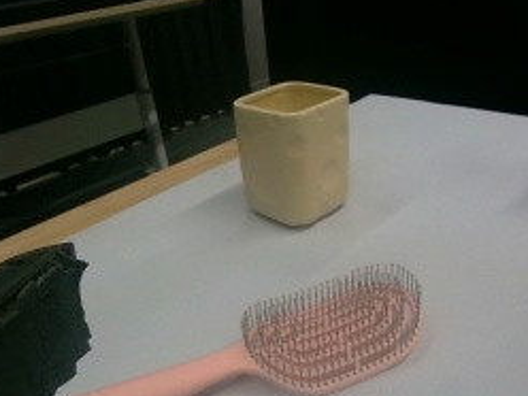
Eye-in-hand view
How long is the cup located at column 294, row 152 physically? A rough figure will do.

140 millimeters

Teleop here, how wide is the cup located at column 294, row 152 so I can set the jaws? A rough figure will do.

99 millimeters

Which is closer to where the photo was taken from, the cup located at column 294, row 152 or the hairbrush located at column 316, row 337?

the hairbrush

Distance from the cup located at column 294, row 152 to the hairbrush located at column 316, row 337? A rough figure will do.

162 millimeters

